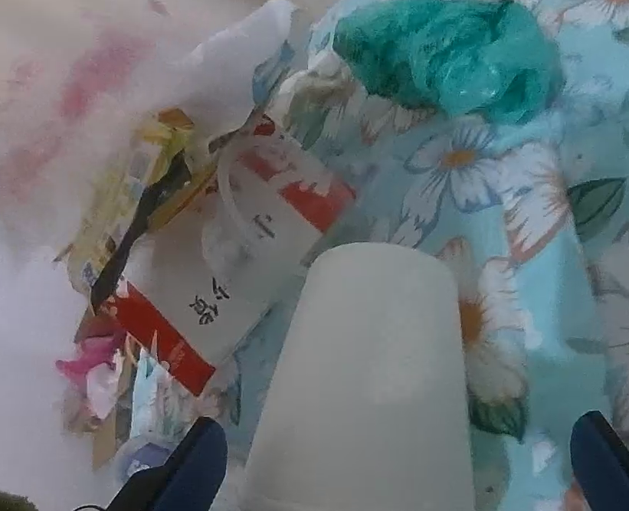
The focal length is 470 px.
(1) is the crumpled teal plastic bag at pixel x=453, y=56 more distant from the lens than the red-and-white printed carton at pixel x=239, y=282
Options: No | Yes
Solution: No
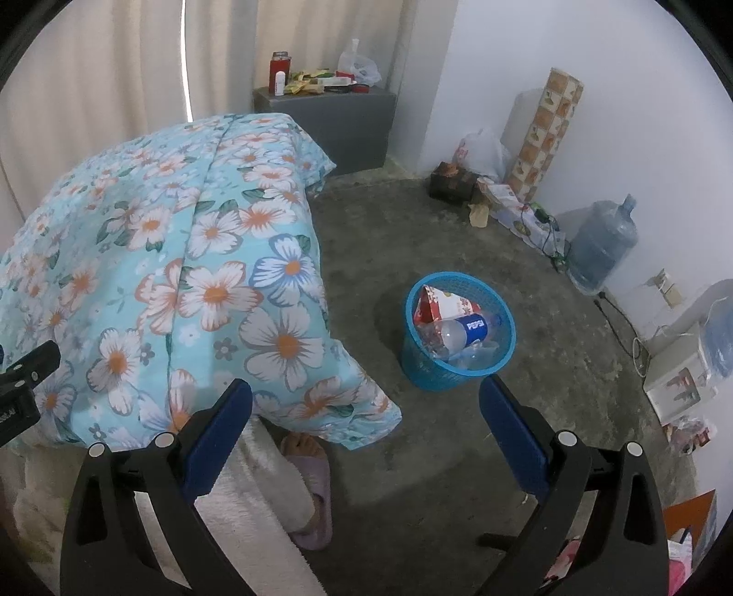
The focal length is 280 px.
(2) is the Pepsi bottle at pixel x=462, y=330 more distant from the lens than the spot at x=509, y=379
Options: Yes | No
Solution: No
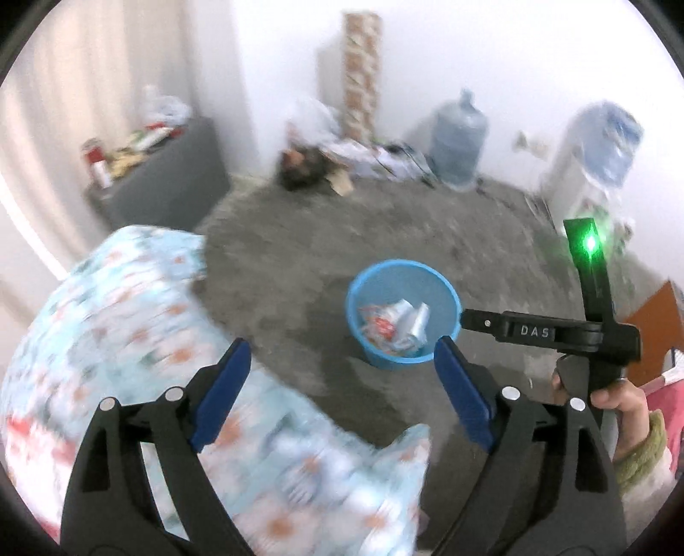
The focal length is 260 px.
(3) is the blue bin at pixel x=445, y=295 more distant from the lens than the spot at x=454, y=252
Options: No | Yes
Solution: No
